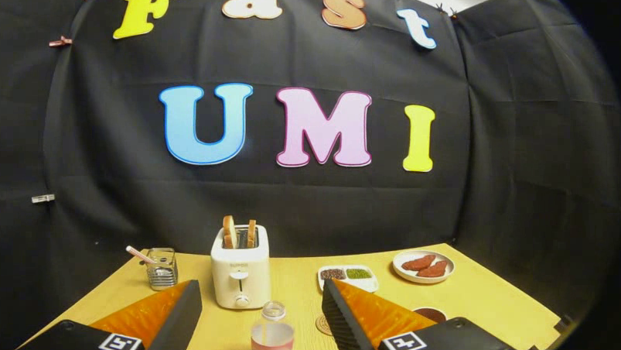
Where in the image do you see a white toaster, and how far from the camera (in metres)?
(240, 276), 0.430 metres

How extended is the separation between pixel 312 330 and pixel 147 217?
63.8 cm

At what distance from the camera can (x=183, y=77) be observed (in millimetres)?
705

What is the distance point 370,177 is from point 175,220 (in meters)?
0.70

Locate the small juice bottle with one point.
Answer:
[273,341]

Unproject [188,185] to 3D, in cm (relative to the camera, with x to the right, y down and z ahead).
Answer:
(-38.4, 3.7, 73.5)

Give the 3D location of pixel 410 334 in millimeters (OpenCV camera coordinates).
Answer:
(41, 66, 71)

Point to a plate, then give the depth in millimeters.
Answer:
(422, 266), 673 millimeters

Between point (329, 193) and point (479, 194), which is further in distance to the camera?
point (479, 194)

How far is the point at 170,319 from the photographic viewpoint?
8.3cm

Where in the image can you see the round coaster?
(324, 324)

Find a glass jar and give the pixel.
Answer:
(162, 267)

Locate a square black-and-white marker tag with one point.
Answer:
[121, 344]

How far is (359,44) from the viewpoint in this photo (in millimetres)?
898

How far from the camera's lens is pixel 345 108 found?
2.887 ft

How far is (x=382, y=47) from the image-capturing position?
931mm

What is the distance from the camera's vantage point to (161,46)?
2.190 feet

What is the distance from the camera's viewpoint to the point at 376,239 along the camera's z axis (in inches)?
37.84

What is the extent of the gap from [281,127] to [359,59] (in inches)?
18.25

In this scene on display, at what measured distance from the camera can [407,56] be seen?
0.97m

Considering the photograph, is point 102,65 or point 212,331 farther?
point 102,65

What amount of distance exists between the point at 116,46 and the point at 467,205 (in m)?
1.74
